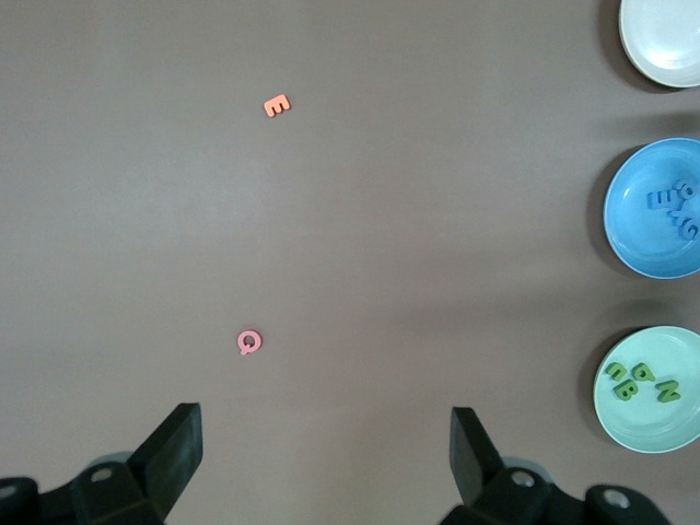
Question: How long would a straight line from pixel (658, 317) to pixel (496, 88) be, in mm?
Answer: 425 mm

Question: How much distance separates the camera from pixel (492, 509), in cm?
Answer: Roughly 9.1 cm.

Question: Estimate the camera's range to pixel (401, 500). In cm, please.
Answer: About 65.8 cm from the camera.

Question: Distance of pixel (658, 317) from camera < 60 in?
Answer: yep

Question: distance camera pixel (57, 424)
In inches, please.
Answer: Pixel (57, 424) sits about 24.5 in away.

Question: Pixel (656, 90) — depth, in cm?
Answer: Pixel (656, 90) sits about 59.9 cm away.

